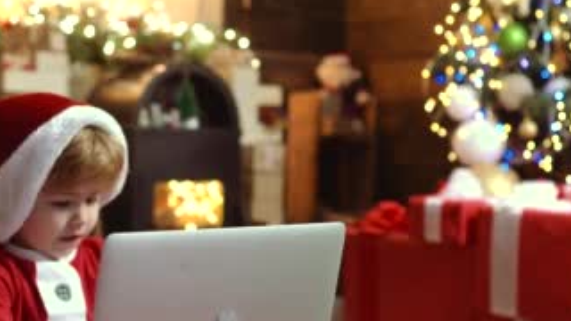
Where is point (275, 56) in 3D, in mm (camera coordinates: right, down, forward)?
(-44, -458, 4745)

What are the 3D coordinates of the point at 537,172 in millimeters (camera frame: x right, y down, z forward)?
(896, 41, 3936)

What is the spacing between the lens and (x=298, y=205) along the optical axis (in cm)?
466

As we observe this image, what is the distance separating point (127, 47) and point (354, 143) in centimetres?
142

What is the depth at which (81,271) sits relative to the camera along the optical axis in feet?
4.82

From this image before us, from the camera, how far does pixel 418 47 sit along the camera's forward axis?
4.71 metres

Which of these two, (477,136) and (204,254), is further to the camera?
(477,136)

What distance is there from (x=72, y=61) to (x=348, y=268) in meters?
1.28

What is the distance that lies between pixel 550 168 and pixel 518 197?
1.63 feet

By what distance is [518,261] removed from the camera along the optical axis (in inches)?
101

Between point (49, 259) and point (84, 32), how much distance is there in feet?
7.75

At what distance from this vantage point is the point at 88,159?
1.35m

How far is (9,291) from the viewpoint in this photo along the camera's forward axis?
134 cm

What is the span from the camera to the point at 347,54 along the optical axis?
5.03 meters

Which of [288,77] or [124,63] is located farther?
[288,77]

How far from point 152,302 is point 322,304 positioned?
262mm

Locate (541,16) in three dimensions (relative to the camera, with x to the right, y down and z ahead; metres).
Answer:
(0.80, -0.45, 3.48)

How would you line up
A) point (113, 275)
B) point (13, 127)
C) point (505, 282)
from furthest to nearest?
point (505, 282)
point (13, 127)
point (113, 275)

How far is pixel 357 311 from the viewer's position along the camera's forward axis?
3.04 metres

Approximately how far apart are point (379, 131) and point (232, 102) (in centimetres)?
114

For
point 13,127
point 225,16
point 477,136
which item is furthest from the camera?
point 225,16

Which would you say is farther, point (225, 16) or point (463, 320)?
point (225, 16)

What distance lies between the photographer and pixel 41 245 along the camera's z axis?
140 cm
